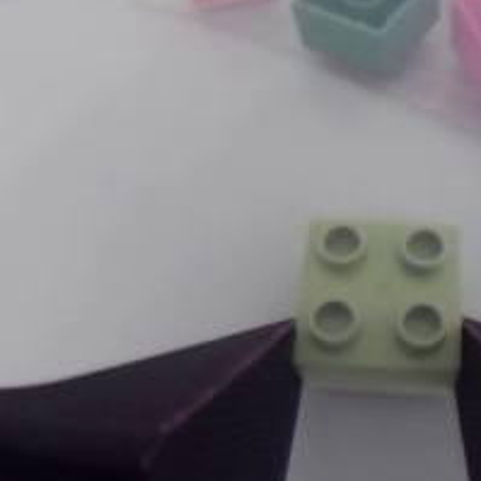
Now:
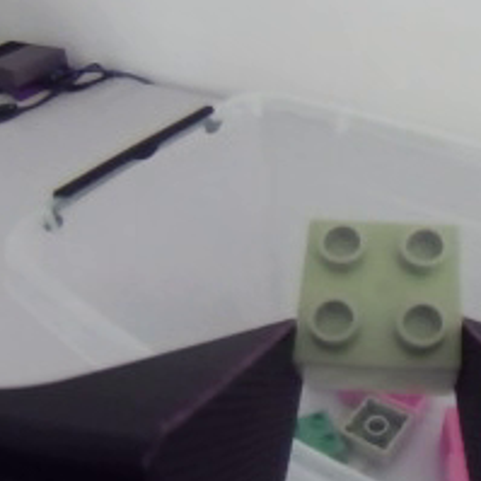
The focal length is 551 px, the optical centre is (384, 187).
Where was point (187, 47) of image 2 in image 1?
out of view
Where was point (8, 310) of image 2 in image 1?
out of view
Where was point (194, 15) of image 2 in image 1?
out of view
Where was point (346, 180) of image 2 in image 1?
out of view
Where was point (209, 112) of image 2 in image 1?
out of view
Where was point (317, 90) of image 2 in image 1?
out of view
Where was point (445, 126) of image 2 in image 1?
out of view
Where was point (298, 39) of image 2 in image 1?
out of view
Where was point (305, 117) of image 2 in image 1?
out of view
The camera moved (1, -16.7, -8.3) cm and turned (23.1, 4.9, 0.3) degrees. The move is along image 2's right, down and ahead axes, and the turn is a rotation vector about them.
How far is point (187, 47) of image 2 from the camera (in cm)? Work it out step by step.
In image 1: out of view, so can't triangulate
Estimated depth ≈ 75.0 cm
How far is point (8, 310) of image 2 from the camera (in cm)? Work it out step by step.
In image 1: out of view, so can't triangulate
Estimated depth ≈ 39.1 cm
